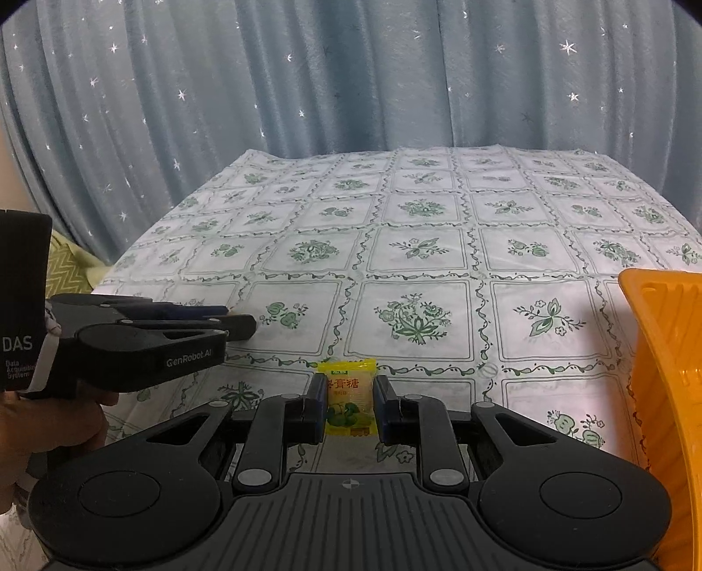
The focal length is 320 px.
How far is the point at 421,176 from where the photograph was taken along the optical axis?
0.426m

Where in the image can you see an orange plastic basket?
(659, 351)

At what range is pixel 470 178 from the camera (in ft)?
1.317

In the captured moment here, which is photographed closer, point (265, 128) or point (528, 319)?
point (528, 319)

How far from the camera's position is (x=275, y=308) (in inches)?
10.49

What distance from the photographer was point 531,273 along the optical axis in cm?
24.0

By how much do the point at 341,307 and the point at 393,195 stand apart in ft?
0.684

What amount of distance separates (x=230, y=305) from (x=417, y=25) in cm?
54.6

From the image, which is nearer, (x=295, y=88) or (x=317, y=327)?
(x=317, y=327)

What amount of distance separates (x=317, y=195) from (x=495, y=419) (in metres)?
0.409

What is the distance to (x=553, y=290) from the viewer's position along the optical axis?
22.2cm

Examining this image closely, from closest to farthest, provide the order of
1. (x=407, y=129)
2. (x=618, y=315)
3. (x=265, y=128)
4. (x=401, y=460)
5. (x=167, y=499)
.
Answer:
1. (x=167, y=499)
2. (x=401, y=460)
3. (x=618, y=315)
4. (x=407, y=129)
5. (x=265, y=128)

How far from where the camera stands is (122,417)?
203mm

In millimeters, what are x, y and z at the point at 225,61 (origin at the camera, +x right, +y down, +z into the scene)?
(-267, -521, 528)

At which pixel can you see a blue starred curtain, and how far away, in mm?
(351, 88), 590 mm

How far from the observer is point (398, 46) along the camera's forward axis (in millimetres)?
444

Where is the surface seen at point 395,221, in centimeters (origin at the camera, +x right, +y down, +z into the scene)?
(4.9, -8.8, 34.1)

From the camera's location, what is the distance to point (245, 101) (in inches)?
23.23

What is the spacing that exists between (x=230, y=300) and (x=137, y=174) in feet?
2.547

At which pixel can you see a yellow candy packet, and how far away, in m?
(349, 402), 0.133 m
